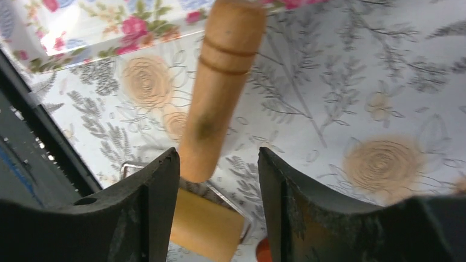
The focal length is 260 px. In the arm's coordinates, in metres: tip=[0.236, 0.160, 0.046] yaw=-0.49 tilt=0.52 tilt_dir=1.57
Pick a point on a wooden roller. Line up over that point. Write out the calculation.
Wooden roller: at (235, 22)
Spot straight below the gripper: (223, 143)
Error right in the picture ≈ 0.009 m
Error up in the picture ≈ 0.070 m
Picture right, in the arm's axes = (cos(yaw), sin(yaw)) = (cos(-0.49), sin(-0.49)) = (0.882, -0.471)
Picture up, in the arm's axes = (-sin(yaw), cos(yaw)) = (0.471, 0.882)
Move = error right * picture right + error up * picture up = 0.009 * (0.882, -0.471) + 0.070 * (0.471, 0.882) = (0.041, 0.058) m
New position = tip + move = (0.236, 0.160) + (0.041, 0.058) = (0.277, 0.218) m
Length of the move = sqrt(0.041^2 + 0.058^2) = 0.071 m
Lined up already (within 0.02 m)? 0.071 >= 0.02, so no
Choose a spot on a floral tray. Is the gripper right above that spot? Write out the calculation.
Floral tray: at (70, 18)
Spot straight below the gripper: (223, 143)
Error right in the picture ≈ -0.119 m
Error up in the picture ≈ 0.069 m
Picture right, in the arm's axes = (cos(yaw), sin(yaw)) = (cos(-0.49), sin(-0.49)) = (0.882, -0.471)
Picture up, in the arm's axes = (-sin(yaw), cos(yaw)) = (0.471, 0.882)
Move = error right * picture right + error up * picture up = -0.119 * (0.882, -0.471) + 0.069 * (0.471, 0.882) = (-0.072, 0.117) m
New position = tip + move = (0.236, 0.160) + (-0.072, 0.117) = (0.164, 0.277) m
Length of the move = sqrt((-0.072)^2 + 0.117^2) = 0.137 m
Lined up (within 0.02 m)? 0.137 >= 0.02, so no
